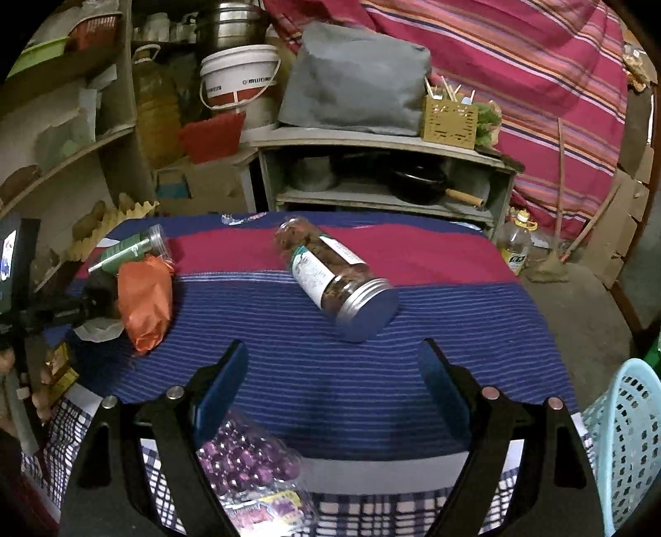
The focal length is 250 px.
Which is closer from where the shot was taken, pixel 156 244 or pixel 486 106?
pixel 156 244

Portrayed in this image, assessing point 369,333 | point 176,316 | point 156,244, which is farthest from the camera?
point 156,244

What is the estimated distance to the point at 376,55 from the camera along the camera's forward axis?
0.49 metres

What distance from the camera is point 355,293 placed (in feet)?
0.61

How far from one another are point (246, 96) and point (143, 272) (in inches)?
29.11

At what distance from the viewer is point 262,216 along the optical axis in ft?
1.18

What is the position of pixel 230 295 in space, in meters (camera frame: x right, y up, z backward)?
(-0.108, -0.026, -0.258)

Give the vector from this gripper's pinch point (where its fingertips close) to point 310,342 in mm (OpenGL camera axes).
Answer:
(-19, -25, -85)

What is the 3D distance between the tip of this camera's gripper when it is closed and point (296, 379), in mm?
81

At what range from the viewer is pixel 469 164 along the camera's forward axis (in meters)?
0.64

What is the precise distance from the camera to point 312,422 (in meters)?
0.16

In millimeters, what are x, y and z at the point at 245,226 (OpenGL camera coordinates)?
(-123, 64, -344)

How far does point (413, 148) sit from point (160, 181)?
0.73m

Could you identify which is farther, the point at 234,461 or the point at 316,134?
the point at 316,134

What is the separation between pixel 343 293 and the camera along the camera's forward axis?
19.2 centimetres

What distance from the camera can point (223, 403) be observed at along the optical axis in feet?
0.26

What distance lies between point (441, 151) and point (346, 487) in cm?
67.4

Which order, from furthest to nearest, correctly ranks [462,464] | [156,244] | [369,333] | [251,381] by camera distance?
[156,244]
[369,333]
[251,381]
[462,464]

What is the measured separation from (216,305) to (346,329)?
0.470 ft

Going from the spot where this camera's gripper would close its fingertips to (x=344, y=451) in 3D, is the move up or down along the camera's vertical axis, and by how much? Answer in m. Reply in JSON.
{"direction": "down", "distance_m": 0.086}

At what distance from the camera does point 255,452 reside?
131mm

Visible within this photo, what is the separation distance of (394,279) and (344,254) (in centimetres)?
7.2

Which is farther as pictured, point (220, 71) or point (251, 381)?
point (220, 71)

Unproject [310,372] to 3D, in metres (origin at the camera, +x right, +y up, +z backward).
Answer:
(-0.017, -0.081, -0.192)

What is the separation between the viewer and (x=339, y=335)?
8.17 inches

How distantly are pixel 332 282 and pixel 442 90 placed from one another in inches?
26.89

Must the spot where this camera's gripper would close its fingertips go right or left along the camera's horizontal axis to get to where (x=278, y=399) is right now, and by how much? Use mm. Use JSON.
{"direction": "left", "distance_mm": 41}
